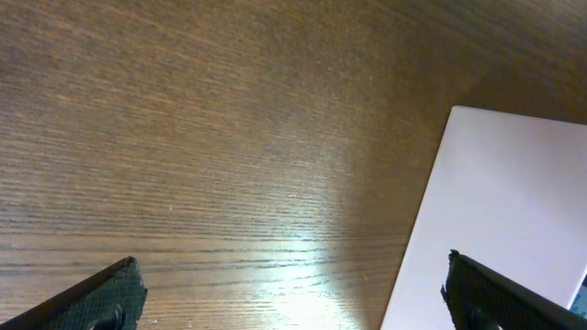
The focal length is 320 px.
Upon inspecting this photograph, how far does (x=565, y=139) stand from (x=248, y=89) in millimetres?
149

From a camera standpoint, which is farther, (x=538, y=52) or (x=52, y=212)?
(x=538, y=52)

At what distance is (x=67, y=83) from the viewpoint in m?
0.124

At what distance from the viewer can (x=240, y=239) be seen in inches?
6.78

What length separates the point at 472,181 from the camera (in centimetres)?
18.2

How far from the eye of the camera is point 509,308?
6.8 centimetres

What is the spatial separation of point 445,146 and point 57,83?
0.207 metres

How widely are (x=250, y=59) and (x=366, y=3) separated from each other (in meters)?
0.068

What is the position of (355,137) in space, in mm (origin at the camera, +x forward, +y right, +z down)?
(180, 36, -16)

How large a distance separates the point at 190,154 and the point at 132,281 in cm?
7.1

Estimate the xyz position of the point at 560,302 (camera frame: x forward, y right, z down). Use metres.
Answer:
(0.138, 0.119, 0.061)

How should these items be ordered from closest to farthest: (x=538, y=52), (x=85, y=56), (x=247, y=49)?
(x=85, y=56) → (x=247, y=49) → (x=538, y=52)

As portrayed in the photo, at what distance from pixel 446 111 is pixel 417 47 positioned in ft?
0.156

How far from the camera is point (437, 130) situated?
201 mm

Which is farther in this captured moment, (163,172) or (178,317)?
(178,317)

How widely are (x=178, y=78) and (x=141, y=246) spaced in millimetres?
82

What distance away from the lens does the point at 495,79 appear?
0.207m

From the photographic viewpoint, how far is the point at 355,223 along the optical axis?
0.652 feet

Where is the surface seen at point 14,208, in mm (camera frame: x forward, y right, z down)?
(130, -115, 18)

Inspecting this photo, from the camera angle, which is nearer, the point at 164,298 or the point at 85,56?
the point at 85,56

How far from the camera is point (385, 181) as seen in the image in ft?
0.648

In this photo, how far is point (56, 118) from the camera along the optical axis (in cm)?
12.6

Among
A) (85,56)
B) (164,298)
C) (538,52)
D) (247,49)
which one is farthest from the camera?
(538,52)
